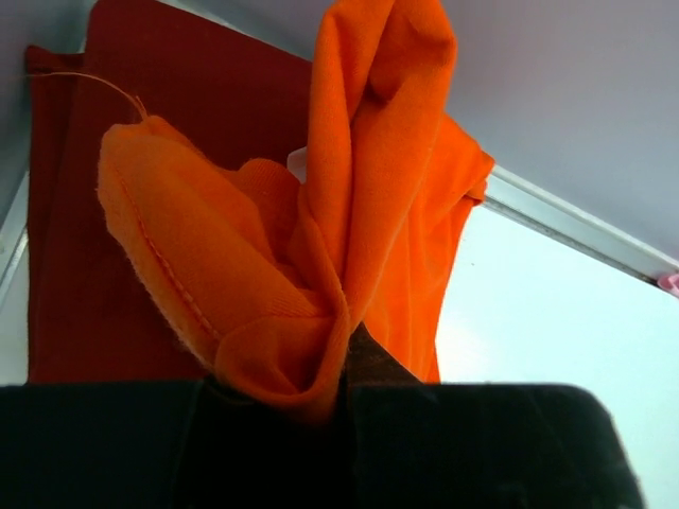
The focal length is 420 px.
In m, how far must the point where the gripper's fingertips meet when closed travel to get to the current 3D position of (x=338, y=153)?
0.06

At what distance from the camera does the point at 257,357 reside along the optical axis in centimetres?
8.1

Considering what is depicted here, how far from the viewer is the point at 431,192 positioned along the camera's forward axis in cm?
24.7

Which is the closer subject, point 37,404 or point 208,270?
point 37,404

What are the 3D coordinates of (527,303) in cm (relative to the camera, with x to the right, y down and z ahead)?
(16.5, 3.9, 36.8)

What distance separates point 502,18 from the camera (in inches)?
7.99

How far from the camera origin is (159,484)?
34mm

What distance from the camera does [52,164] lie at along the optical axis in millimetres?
212

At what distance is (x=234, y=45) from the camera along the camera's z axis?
0.819ft

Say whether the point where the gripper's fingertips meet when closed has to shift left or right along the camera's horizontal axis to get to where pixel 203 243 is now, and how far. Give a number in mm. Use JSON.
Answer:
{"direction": "left", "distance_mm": 23}

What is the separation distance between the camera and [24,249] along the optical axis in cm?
23.9

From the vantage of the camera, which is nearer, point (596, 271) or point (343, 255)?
point (343, 255)

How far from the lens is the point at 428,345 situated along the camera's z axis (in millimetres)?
277

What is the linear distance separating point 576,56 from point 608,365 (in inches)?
12.47

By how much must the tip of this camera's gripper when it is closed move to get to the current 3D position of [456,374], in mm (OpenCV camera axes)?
(99, 77, 188)

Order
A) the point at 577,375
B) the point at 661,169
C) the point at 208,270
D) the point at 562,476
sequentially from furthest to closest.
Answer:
the point at 577,375
the point at 661,169
the point at 208,270
the point at 562,476

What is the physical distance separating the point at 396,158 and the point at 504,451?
0.09 meters

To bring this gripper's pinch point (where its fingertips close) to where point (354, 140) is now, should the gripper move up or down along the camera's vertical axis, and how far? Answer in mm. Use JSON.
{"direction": "up", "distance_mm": 49}

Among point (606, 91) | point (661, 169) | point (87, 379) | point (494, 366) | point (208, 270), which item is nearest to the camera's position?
point (208, 270)

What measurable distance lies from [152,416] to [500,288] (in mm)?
357

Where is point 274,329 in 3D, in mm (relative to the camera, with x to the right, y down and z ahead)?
(-14, 14, 83)

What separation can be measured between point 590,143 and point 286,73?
0.690 feet

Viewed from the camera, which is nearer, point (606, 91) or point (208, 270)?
point (208, 270)

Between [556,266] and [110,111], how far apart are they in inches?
14.54

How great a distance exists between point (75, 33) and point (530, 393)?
311 millimetres

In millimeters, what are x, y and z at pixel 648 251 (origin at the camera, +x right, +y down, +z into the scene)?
(320, -9, 429)

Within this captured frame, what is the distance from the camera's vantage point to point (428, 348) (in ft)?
0.92
